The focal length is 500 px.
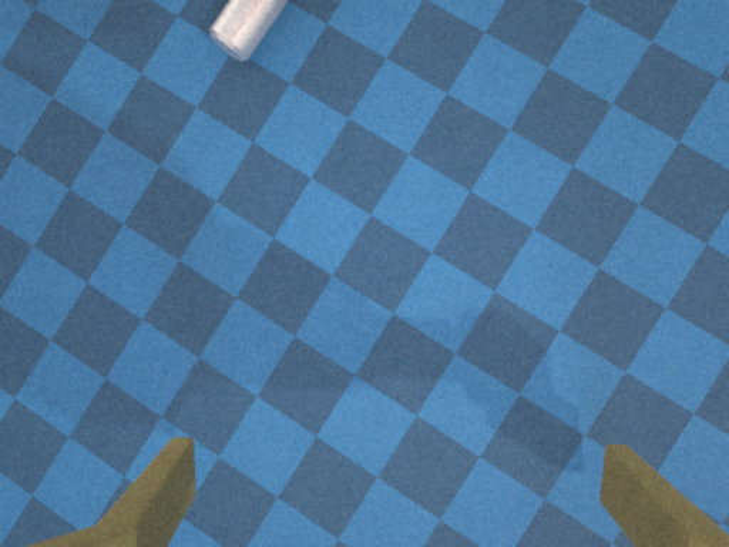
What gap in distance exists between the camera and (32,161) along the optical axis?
139 millimetres

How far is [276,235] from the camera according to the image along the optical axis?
0.132 metres

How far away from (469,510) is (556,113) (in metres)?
0.103

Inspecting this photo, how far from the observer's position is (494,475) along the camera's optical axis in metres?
0.125

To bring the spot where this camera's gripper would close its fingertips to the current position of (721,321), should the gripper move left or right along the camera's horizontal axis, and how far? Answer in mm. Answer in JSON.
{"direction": "right", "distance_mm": 80}

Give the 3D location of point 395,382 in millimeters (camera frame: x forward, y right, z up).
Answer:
(128, 8, -28)

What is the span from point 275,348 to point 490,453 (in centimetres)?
6.1

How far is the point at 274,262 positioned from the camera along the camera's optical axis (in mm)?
132

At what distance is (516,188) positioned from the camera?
5.03 inches

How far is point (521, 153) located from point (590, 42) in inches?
1.31

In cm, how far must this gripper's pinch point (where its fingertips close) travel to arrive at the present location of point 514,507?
3.4

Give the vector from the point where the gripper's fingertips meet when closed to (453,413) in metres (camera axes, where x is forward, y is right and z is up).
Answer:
(0.013, 0.015, 0.009)

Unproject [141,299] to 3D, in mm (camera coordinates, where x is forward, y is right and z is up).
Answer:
(134, -60, -7)

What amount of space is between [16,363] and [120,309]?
3.3cm

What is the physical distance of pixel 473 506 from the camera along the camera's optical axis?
0.125 m

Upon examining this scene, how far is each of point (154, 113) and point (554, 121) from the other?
107 mm

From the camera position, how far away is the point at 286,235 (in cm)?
13.2

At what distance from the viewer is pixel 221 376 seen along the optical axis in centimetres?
13.2

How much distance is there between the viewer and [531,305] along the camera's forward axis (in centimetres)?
12.6

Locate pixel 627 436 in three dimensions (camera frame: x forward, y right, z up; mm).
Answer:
(123, 65, -40)

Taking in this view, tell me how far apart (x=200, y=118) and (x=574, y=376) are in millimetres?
119
